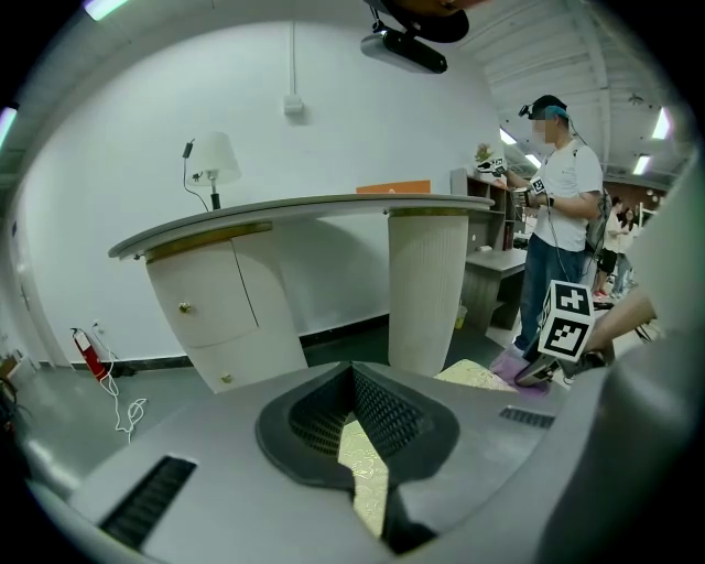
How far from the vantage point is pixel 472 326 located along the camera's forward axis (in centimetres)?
97.6

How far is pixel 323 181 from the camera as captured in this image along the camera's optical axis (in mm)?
753

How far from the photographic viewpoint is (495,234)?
120.0 cm

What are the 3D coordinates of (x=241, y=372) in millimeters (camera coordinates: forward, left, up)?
(374, 294, -247)

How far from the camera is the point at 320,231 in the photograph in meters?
0.820

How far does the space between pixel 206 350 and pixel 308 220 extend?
0.684 m

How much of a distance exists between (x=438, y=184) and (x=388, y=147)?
427mm

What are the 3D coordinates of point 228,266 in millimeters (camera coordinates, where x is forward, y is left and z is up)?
(317, 265, 36)

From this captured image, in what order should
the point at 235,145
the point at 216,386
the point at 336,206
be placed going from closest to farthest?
the point at 336,206 → the point at 216,386 → the point at 235,145

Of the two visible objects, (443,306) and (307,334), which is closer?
(443,306)

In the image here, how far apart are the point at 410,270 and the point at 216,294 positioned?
1.751 feet

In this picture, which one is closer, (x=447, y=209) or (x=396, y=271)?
(x=447, y=209)

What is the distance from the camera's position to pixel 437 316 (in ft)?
1.768

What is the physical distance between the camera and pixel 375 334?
1.065 meters

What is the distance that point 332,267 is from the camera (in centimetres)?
89.9

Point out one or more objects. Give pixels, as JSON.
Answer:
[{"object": "person", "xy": [556, 208]}]

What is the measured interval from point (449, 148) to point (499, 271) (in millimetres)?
908

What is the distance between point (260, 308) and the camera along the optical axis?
1.304 ft
